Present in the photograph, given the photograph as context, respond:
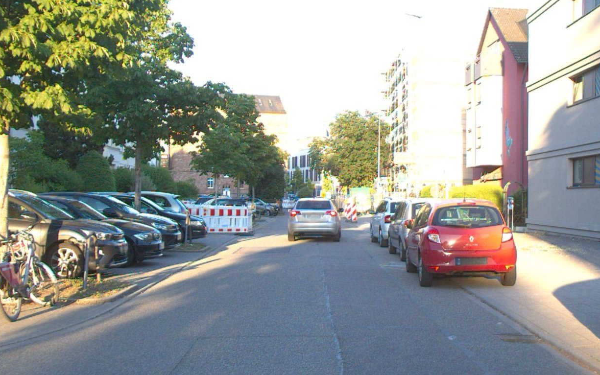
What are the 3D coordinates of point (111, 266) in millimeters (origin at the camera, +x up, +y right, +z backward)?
(-1369, -3435, -14626)

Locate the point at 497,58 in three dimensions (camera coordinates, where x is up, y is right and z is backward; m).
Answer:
(8.02, 12.85, -50.97)

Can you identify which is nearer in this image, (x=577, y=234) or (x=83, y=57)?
(x=83, y=57)

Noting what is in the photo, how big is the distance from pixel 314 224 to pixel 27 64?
13877 millimetres

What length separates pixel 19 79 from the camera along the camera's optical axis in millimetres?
12869

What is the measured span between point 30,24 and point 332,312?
23.3 feet

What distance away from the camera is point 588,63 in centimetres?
2711

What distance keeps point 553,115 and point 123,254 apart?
21.4 m

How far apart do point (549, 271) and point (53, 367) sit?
11438mm

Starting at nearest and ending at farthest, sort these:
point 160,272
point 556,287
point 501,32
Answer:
point 556,287
point 160,272
point 501,32

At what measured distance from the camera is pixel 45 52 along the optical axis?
11.5 m

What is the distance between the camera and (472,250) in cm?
1347

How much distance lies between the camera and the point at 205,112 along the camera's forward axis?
22.1 m

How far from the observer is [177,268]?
17525 mm

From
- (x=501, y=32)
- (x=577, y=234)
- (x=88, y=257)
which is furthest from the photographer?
(x=501, y=32)

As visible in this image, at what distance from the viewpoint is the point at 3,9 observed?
12.6 metres

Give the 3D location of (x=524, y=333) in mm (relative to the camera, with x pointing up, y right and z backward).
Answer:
(-1664, 2675, -9318)

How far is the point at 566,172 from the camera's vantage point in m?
29.4

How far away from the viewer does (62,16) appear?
11.9 m

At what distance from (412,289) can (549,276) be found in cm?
344

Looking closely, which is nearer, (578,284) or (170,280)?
(578,284)

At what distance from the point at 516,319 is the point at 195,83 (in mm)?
13736

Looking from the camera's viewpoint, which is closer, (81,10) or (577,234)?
(81,10)
